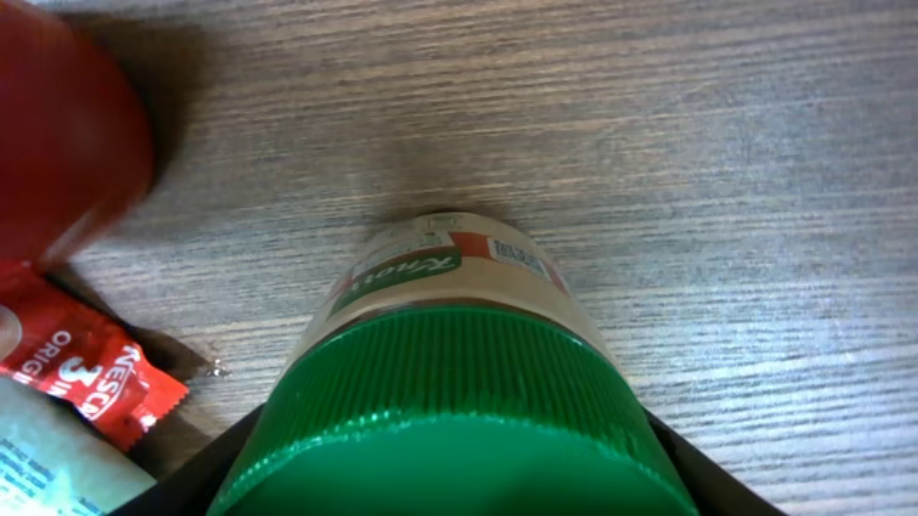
lateral correction for the red packet	Left.
the red packet camera distance	4.8 inches.
